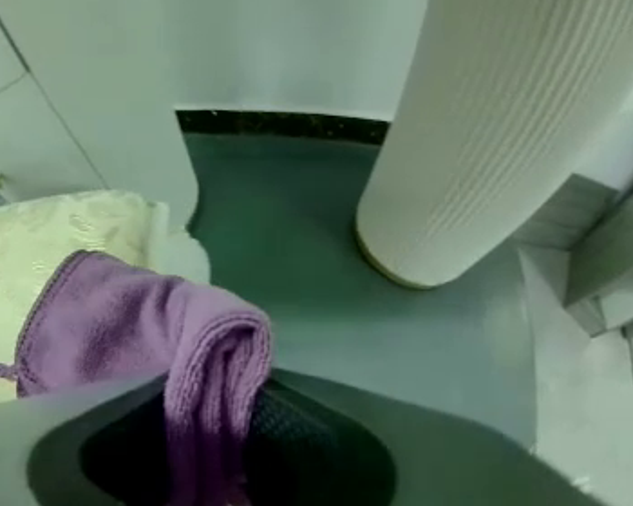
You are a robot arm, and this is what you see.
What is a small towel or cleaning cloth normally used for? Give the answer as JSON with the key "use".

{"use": "wiping or drying things"}

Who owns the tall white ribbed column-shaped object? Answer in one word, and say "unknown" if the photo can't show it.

Unknown

Please estimate how far the point at 261,308 lies from the cloth seen at 179,365.

49.2 cm

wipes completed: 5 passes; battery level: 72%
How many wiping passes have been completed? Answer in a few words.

5 passes

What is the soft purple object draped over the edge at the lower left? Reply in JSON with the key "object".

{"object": "cloth"}

Which is farther out, the point at 116,252 or the point at 69,411?

The point at 116,252

